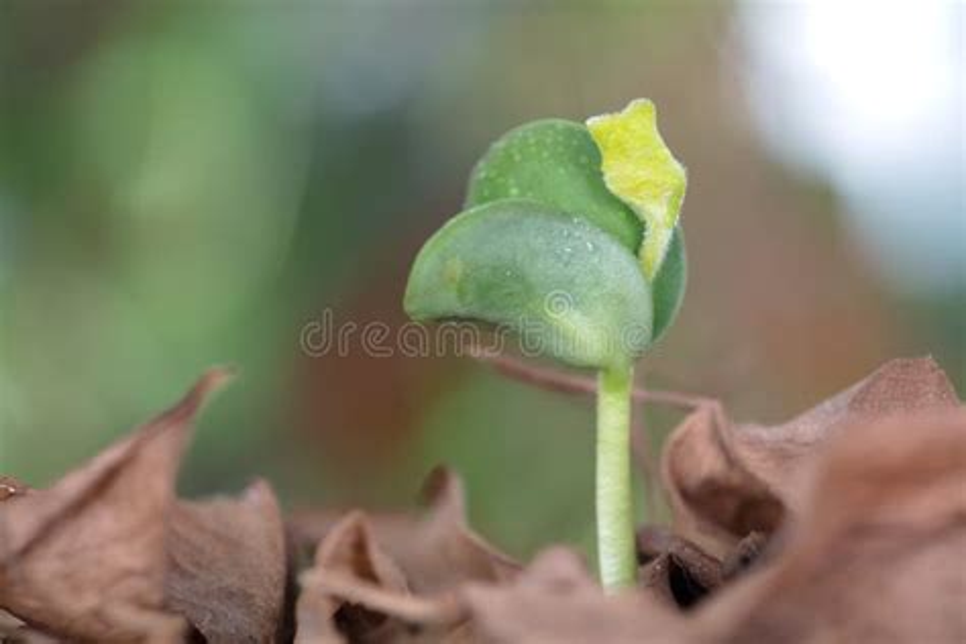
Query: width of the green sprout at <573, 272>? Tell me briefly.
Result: I'd estimate 3 cm.
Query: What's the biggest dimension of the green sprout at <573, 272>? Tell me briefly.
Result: It's about 5 cm long.
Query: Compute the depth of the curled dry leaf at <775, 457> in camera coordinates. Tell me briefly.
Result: 23 cm from the camera.
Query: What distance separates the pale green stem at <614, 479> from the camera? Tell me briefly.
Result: Roughly 22 cm.
